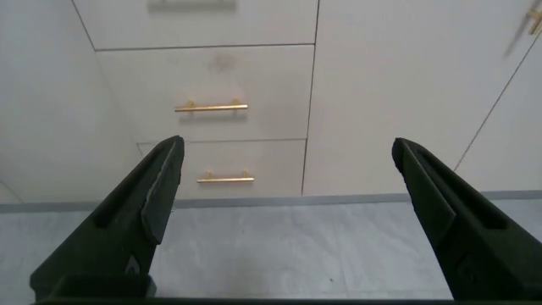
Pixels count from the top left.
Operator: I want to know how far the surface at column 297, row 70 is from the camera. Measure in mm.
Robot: 519 mm from the camera.
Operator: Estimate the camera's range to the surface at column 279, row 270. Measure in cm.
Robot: It's about 72.9 cm away.
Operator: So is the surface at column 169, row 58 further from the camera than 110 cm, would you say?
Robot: no
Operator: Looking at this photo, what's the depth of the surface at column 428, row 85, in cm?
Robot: Roughly 55.1 cm.
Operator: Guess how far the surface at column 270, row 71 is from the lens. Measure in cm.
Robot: That's 51.9 cm.
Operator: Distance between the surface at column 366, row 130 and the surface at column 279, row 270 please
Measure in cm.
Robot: Around 42.2 cm.
